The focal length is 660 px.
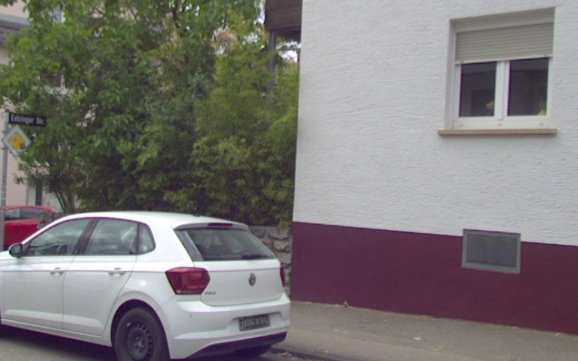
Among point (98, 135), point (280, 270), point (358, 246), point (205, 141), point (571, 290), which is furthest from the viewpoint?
point (98, 135)

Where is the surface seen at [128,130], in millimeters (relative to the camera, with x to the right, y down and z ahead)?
(-2832, -862, 11477)

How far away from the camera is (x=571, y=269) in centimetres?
789

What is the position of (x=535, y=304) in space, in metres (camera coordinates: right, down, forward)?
(2.81, 1.39, 8.09)

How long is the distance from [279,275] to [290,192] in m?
3.85

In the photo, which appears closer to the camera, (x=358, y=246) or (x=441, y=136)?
(x=441, y=136)

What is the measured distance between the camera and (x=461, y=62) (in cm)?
881

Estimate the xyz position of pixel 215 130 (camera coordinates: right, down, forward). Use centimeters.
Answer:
(-119, -78, 1058)

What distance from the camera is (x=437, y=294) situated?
8725mm

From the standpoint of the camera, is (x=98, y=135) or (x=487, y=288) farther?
(x=98, y=135)

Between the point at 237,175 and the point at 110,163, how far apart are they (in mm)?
3023

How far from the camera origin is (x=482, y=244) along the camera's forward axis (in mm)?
8431

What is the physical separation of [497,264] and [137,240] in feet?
15.1

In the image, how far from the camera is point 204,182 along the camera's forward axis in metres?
11.4

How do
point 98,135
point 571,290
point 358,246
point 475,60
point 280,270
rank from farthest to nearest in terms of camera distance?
1. point 98,135
2. point 358,246
3. point 475,60
4. point 571,290
5. point 280,270

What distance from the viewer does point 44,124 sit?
11.5 m

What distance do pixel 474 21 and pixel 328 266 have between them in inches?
146

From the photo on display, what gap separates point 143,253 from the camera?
226 inches

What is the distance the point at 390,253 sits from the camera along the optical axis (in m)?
9.06

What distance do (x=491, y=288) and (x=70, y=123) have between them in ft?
26.4

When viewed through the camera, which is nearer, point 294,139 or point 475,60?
point 475,60

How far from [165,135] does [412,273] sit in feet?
15.5

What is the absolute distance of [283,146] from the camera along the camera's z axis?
10.1 meters
